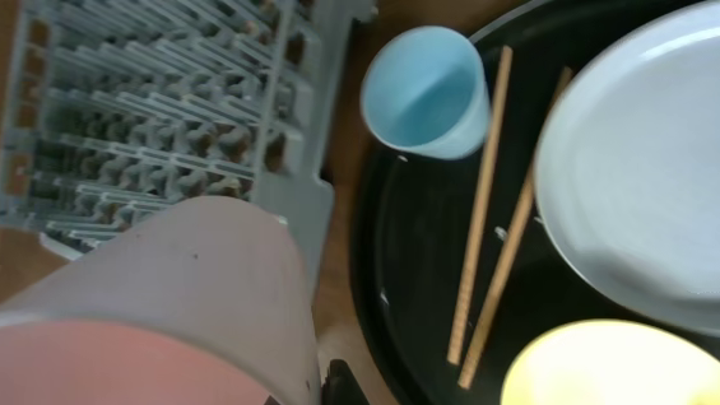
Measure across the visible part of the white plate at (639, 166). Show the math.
True span ≈ 16.9 cm
Edge pixels: (630, 33), (630, 308)
Span in pixels = 308 - 33 = 275 px
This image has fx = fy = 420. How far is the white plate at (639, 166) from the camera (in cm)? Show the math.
Distance = focal length × true span / span in pixels = 420 × 16.9 / 275 = 25.8 cm
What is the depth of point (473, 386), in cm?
31.1
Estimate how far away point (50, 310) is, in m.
0.06
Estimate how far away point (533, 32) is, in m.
0.30
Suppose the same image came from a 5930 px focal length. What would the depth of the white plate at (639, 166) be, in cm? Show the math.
Distance = focal length × true span / span in pixels = 5930 × 16.9 / 275 = 364.4 cm
